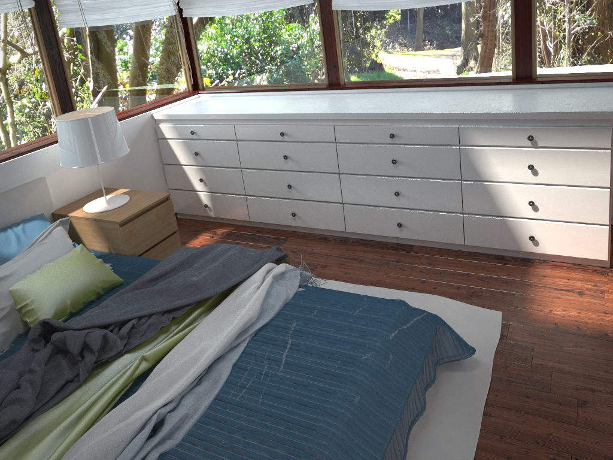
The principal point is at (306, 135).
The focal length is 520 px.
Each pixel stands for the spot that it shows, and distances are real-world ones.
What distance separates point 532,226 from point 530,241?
0.31 ft

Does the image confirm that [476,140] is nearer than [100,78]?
Yes

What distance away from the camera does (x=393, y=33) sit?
3.71m

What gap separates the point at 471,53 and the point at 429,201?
1.07 metres

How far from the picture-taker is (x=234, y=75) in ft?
14.6

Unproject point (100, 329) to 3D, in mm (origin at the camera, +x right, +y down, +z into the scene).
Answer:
(-814, 767, 2067)

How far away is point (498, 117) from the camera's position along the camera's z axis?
284 cm

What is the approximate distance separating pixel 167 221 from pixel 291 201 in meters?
0.86

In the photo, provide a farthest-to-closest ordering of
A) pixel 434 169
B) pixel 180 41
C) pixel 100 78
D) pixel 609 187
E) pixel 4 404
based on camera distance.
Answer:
pixel 180 41 → pixel 100 78 → pixel 434 169 → pixel 609 187 → pixel 4 404

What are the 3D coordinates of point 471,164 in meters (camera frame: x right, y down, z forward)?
(0.94, 0.17, 2.98)

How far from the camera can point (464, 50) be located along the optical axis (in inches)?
138

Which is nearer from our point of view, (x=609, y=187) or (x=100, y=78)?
(x=609, y=187)

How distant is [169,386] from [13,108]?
2.15 metres

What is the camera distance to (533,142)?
2.79 meters

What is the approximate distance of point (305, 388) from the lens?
71.8 inches

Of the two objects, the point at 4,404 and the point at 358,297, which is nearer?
the point at 4,404

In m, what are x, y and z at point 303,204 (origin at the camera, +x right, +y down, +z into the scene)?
(-0.02, 0.48, 3.61)

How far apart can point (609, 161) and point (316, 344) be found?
1.75 metres

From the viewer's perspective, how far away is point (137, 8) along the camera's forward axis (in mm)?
4005

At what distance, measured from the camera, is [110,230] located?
3026 millimetres

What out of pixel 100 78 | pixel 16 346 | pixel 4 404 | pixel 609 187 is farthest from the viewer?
pixel 100 78

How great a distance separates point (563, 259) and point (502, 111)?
3.00 ft

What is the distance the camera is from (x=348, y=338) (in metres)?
2.06
